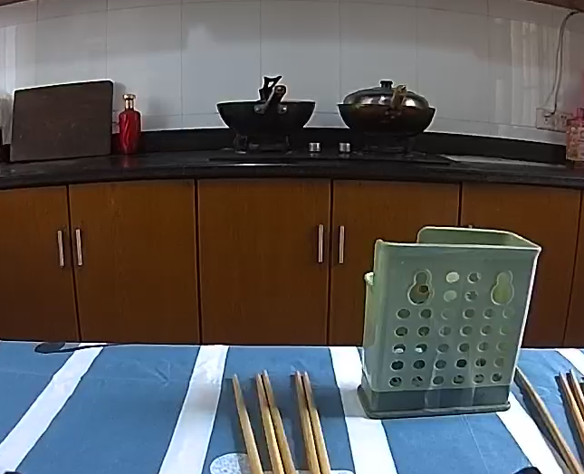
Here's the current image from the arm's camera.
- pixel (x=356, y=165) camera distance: 1.53 m
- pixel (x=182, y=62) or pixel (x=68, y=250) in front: pixel (x=68, y=250)
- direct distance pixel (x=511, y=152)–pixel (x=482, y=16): 0.56 m
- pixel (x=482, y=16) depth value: 2.01 m
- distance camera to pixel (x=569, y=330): 1.64 m
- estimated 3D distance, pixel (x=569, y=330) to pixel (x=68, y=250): 1.58 m
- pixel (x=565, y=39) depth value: 2.02 m
